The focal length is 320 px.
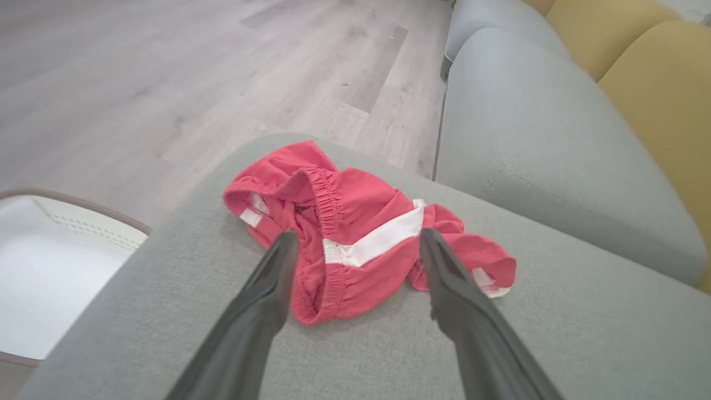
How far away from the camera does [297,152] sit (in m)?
0.339

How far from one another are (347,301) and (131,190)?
0.707 metres

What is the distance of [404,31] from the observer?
2110 millimetres

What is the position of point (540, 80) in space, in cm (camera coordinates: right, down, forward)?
(56.9, -37.1, 96.7)

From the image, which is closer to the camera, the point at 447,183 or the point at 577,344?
the point at 577,344

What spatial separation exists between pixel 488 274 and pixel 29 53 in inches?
55.26

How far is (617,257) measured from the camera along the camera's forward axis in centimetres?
46.7

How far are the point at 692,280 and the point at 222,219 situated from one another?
3.132 ft

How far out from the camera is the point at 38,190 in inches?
19.53

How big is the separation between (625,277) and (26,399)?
2.105ft

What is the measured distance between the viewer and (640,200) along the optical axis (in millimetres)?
646

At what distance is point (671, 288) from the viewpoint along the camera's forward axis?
0.439 m

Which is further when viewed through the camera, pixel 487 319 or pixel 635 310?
pixel 635 310

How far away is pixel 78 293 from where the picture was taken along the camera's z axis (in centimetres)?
48.5

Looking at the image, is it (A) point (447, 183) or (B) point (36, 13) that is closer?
(A) point (447, 183)

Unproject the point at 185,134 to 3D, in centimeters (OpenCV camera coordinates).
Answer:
(-48.1, -18.7, 89.3)

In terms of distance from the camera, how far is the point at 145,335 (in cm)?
23.1

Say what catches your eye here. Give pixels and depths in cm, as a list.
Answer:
- white basket [22,281]: 46.1 cm
- wooden floor [139,64]: 105.0 cm
- cushion [331,365]: 24.1 cm
- garment [344,198]: 26.8 cm
